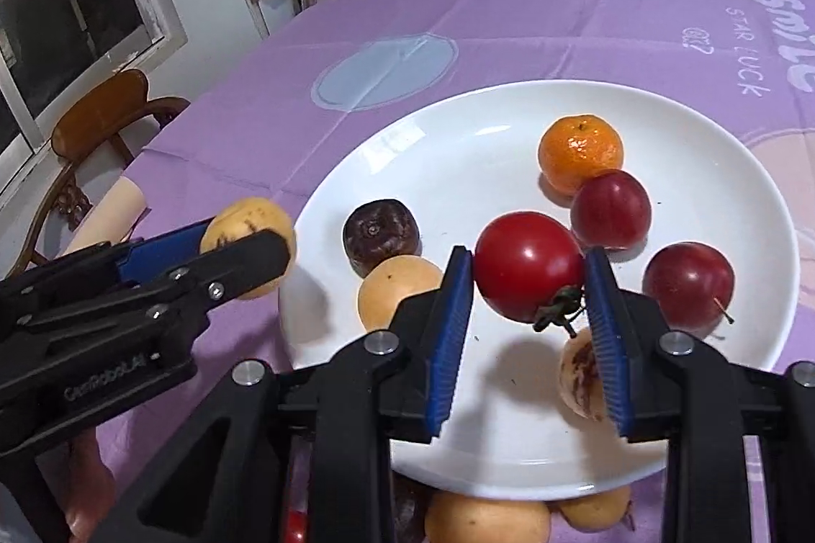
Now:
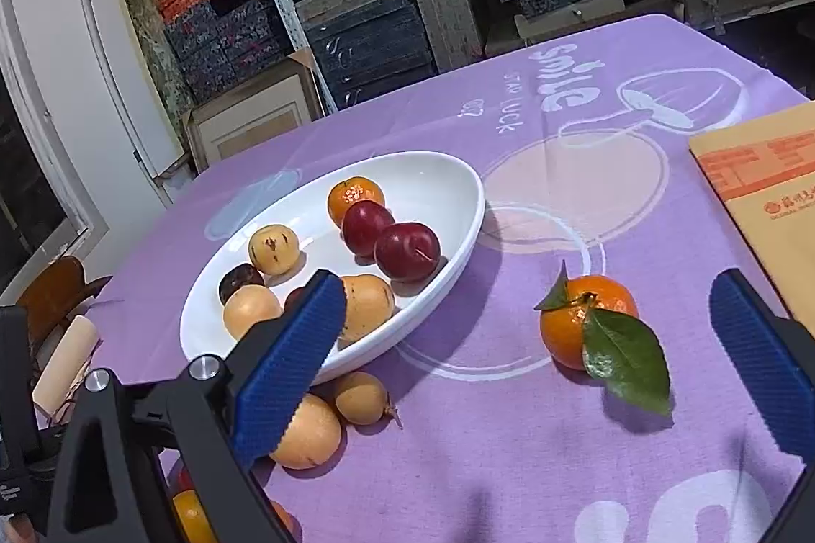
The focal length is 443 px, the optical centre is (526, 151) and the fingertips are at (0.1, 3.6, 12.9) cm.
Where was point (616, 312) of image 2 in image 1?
out of view
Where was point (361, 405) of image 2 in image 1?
[598, 516]
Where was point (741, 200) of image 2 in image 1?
out of view
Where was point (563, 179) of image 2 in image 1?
out of view
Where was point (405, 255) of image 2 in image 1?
[701, 302]
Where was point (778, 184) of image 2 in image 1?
out of view
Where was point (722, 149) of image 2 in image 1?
out of view
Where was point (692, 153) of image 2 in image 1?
out of view
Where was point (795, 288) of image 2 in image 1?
out of view
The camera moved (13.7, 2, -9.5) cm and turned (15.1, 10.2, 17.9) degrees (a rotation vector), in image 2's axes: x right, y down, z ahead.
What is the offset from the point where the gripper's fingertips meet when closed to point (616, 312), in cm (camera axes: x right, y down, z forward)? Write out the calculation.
In image 1: out of view, so can't triangulate
Depth ≈ 16.9 cm
Right of the camera ≈ 3.7 cm
Down from the camera ≈ 6.5 cm
Offset = (right, down, depth) - fingertips = (3.7, 6.5, 16.9) - (0.1, 3.6, 12.9) = (3.6, 2.9, 4.0) cm
Between the fingers? no
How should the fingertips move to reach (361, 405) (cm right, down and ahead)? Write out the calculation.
In image 1: (598, 516)
Lens distortion: too large to triangulate
Depth ≈ 18.4 cm
Right of the camera ≈ -8.3 cm
Down from the camera ≈ 12.7 cm
Offset = (right, down, depth) - fingertips = (-8.3, 12.7, 18.4) - (0.1, 3.6, 12.9) = (-8.4, 9.1, 5.5) cm
Between the fingers? no
